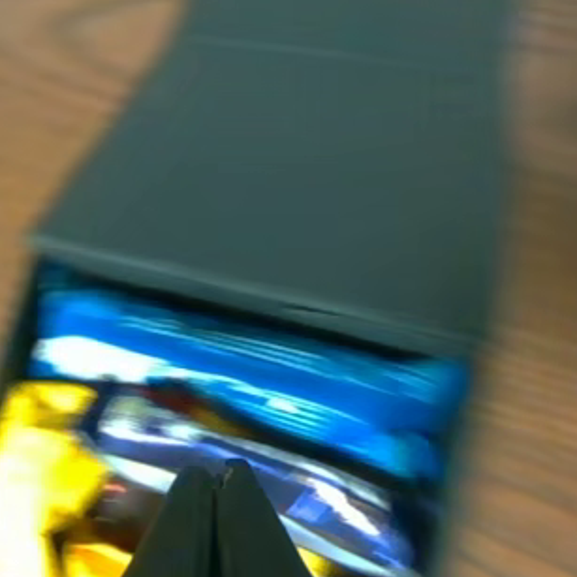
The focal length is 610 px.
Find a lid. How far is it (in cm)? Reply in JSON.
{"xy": [286, 190], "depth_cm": 28.1}
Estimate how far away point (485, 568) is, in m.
0.276
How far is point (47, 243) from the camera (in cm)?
26.8
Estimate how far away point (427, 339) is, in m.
0.229
